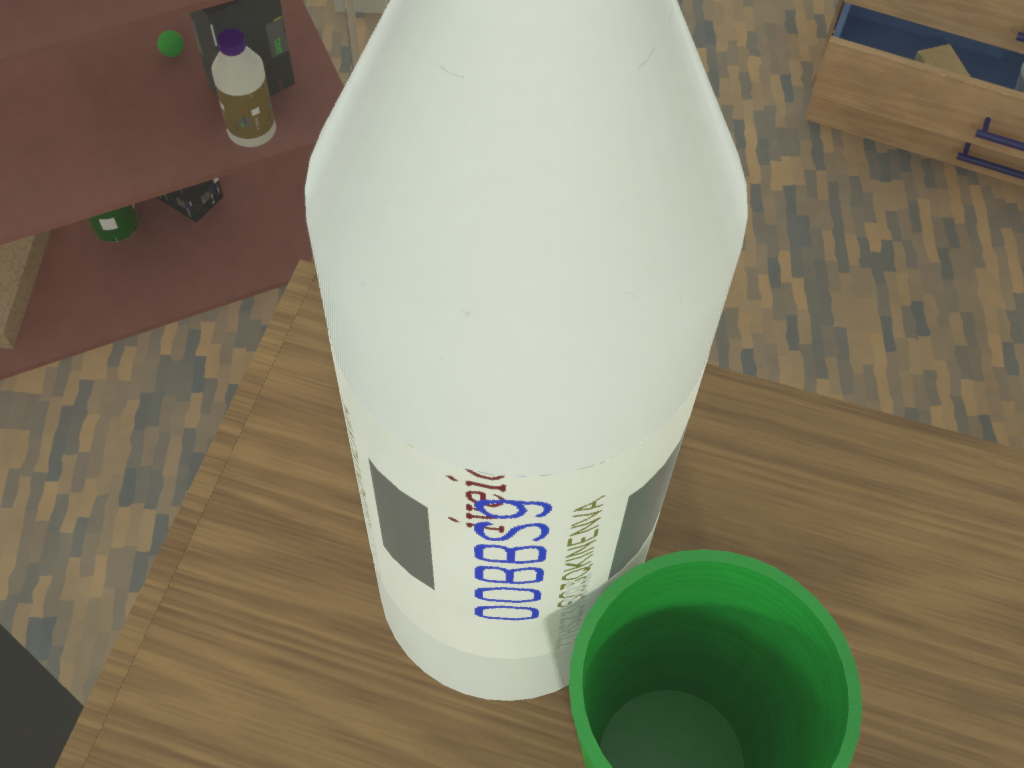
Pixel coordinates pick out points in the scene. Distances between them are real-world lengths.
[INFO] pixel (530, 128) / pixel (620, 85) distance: 1.4 cm
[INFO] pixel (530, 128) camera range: 17.3 cm
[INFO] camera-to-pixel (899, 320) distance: 176.8 cm
